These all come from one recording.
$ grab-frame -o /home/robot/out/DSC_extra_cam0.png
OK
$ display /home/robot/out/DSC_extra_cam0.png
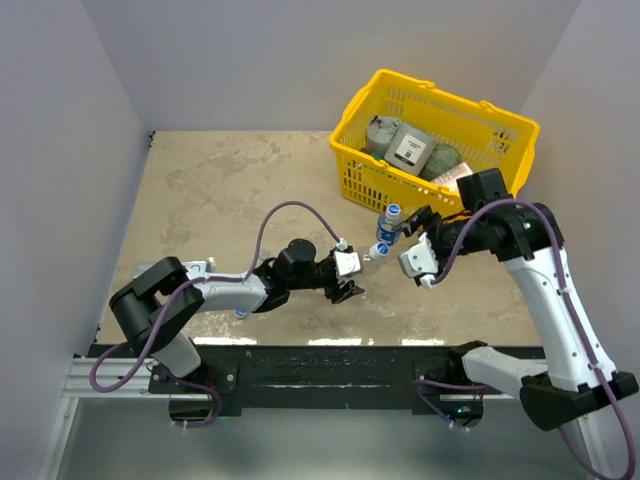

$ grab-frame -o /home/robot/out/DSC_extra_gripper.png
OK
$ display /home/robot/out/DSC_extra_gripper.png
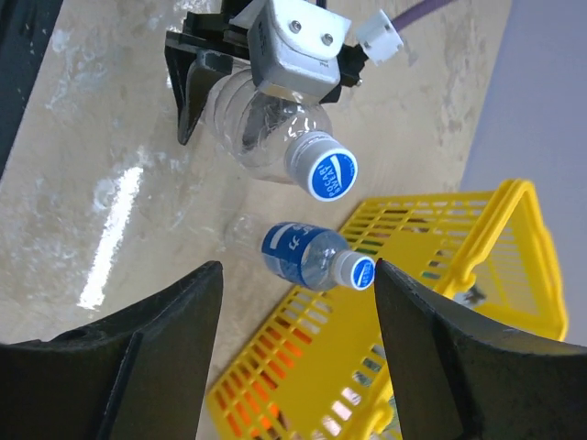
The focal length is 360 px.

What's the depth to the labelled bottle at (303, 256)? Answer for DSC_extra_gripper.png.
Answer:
32.8 cm
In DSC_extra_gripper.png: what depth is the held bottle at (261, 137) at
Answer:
20.4 cm
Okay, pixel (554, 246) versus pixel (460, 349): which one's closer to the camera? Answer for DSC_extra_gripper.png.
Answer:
Pixel (460, 349)
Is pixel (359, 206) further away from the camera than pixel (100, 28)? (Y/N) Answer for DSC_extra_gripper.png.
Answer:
Y
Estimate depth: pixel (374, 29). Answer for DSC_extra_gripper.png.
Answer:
18.4 cm
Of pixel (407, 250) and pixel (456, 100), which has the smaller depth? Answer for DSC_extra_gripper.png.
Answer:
Pixel (407, 250)
